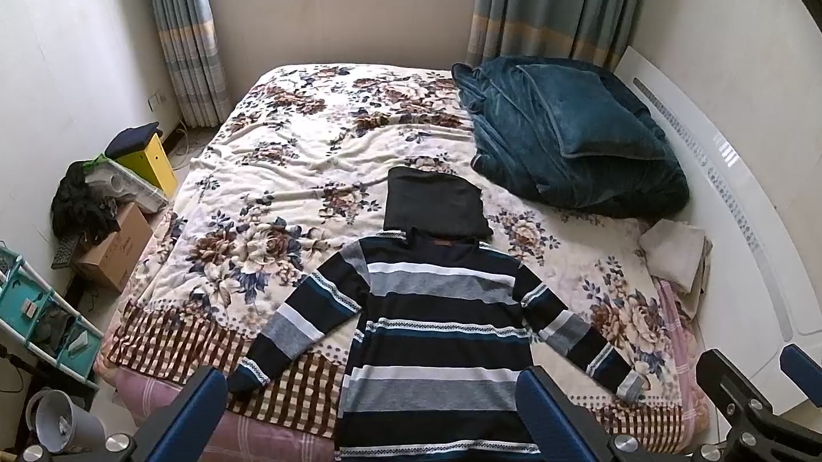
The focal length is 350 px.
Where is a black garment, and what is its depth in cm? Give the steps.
Pixel: (441, 205)
Opposite edges: (387, 197), (483, 209)
Size in pixels = sqrt((483 - 387)**2 + (209 - 197)**2) = 97 px
Real size ~ 27.4 cm
Depth = focal length * real size / size in pixels = 350 * 27.4 / 97 = 98.9 cm
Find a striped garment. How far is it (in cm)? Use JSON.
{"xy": [451, 314], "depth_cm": 79.0}
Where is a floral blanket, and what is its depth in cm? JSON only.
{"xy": [288, 182], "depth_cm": 103.6}
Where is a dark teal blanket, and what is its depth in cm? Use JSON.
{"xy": [562, 133], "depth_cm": 86.9}
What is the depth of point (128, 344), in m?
0.739
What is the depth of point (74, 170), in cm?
115.3
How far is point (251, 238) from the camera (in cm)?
92.0
